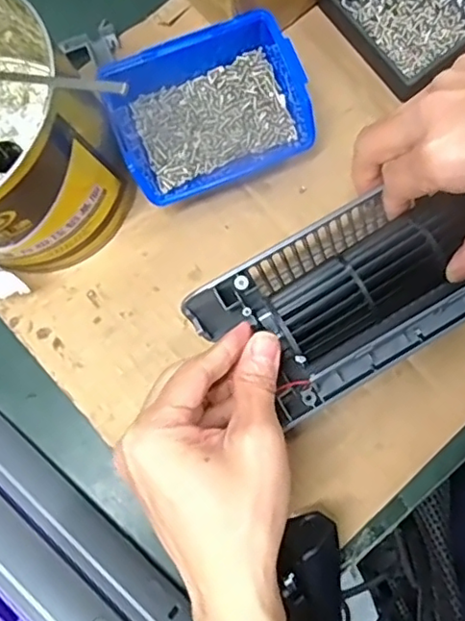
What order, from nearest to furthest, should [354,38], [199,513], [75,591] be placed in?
[199,513] < [75,591] < [354,38]

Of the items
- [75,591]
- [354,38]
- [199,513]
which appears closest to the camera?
[199,513]

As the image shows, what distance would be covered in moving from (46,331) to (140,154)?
121 mm

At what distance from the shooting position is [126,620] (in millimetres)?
334

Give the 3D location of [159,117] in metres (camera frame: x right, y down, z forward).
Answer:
(-0.045, -0.120, 0.369)

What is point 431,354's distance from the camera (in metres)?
0.35

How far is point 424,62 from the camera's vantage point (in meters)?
0.35

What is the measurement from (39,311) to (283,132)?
0.18 metres

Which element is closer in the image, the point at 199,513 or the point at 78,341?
the point at 199,513

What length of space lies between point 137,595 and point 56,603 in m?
0.04

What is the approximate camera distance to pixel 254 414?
282mm

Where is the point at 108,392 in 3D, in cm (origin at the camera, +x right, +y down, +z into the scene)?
(-7.2, 4.7, 37.4)

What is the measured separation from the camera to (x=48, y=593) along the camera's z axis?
1.077 feet

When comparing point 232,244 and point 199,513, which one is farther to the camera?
point 232,244

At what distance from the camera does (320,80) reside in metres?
0.37

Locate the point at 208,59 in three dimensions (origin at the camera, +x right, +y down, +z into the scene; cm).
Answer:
(-1.5, -15.8, 36.6)

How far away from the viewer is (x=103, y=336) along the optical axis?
37.6 cm

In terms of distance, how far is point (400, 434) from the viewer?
0.35 metres

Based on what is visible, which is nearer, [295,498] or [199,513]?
[199,513]

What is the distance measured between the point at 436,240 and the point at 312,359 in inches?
3.49

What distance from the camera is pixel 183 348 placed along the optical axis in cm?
37.0

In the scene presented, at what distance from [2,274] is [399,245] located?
22.1 cm
